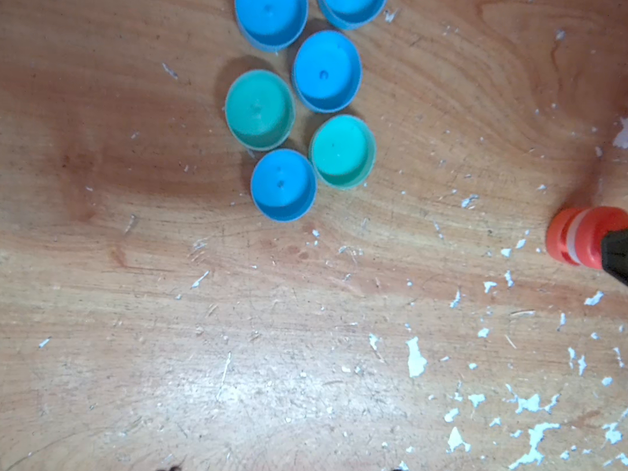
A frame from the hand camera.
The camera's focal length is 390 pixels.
**Can you estimate how wide one of the spare caps actually is?
A) 2.7 centimetres
B) 4.9 centimetres**
A)

**The spare caps are how far from the camera?
A) 46.8 centimetres
B) 15.2 centimetres
C) 26.6 centimetres
D) 8.6 centimetres**
B)

